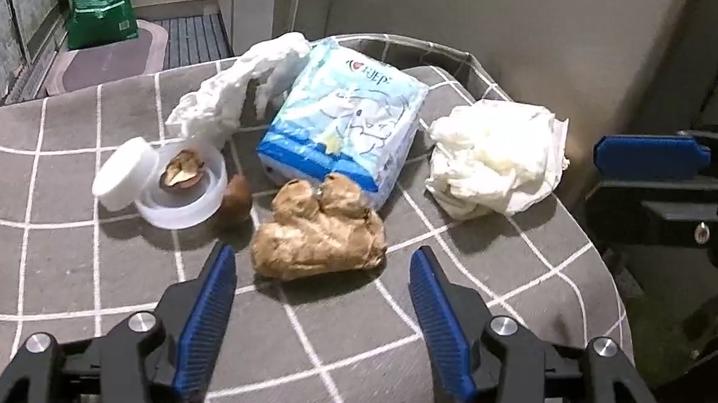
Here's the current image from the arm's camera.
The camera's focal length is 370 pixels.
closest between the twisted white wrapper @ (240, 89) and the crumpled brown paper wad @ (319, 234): crumpled brown paper wad
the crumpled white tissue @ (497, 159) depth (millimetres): 146
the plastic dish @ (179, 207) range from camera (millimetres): 135
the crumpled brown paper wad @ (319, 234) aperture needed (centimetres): 3
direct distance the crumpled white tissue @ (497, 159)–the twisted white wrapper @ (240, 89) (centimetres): 11
